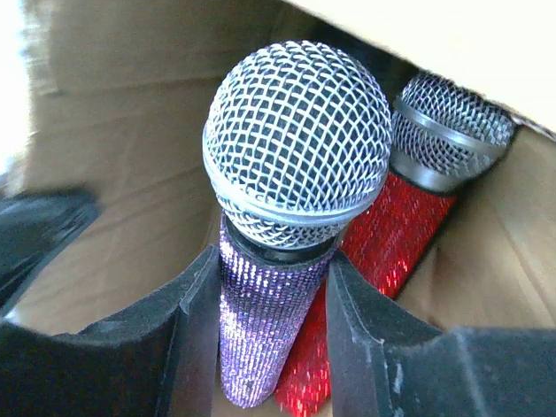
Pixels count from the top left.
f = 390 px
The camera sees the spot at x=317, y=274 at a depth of 12.9 centimetres.
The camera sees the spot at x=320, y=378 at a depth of 19.1 centimetres.
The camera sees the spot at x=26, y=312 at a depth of 14.7 centimetres.
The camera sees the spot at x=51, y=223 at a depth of 13.2 centimetres.
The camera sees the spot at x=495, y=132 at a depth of 13.1 centimetres.
